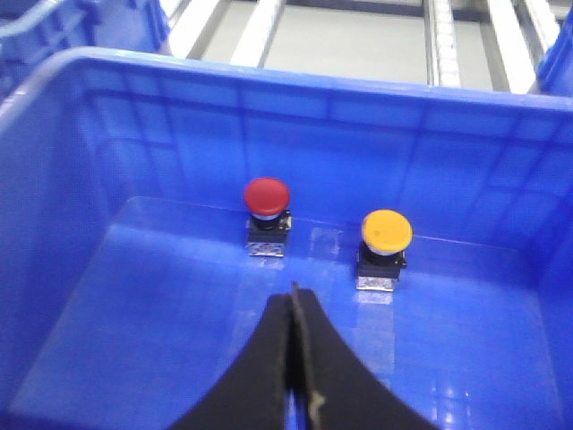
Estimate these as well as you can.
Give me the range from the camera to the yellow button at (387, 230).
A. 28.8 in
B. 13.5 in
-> B. 13.5 in
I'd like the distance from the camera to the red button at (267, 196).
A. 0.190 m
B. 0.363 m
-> B. 0.363 m
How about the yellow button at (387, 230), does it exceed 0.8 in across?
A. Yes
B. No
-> A. Yes
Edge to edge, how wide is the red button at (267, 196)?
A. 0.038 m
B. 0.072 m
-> A. 0.038 m
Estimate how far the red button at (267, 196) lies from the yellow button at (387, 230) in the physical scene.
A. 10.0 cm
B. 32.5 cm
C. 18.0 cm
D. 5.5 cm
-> A. 10.0 cm
